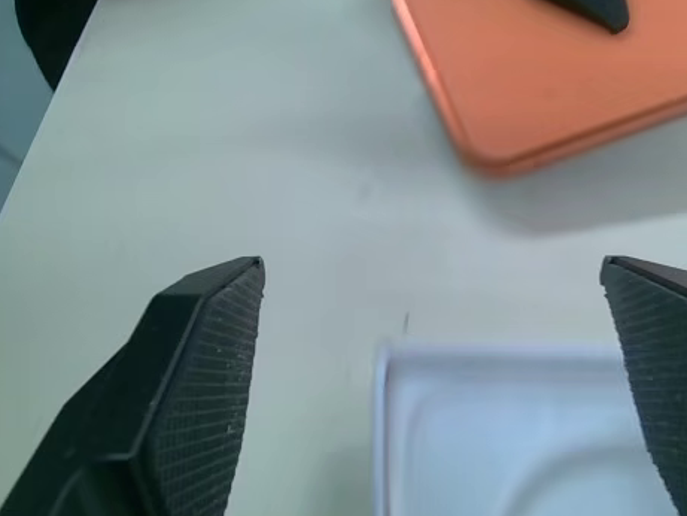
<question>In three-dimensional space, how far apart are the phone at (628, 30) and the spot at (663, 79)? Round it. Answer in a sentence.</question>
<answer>The phone at (628, 30) and the spot at (663, 79) sit about 2 centimeters from each other.</answer>
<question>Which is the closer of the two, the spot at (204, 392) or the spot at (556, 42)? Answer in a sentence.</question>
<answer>Of the spot at (204, 392) and the spot at (556, 42), the one in front from the camera's view is the spot at (204, 392).</answer>
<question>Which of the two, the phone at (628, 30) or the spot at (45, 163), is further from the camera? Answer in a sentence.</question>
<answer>Given the phone at (628, 30) and the spot at (45, 163), the farther one from the lens is the spot at (45, 163).</answer>
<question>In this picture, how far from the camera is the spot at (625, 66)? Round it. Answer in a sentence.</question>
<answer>The estimated depth of the spot at (625, 66) from the camera is 16 centimeters.</answer>
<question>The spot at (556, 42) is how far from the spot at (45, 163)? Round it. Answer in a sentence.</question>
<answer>The distance of the spot at (45, 163) from the spot at (556, 42) is about 17 centimeters.</answer>
